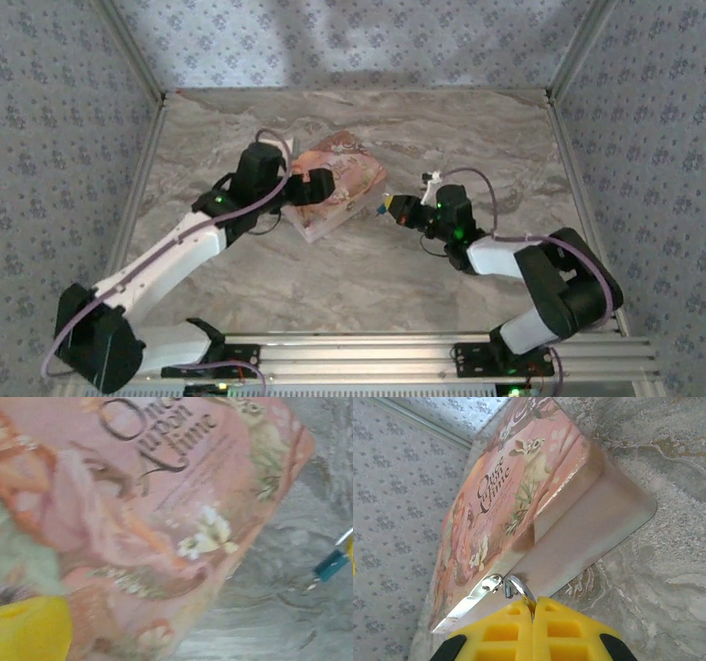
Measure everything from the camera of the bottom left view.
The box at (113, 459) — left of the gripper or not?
Yes
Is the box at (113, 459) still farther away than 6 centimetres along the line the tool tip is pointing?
Yes
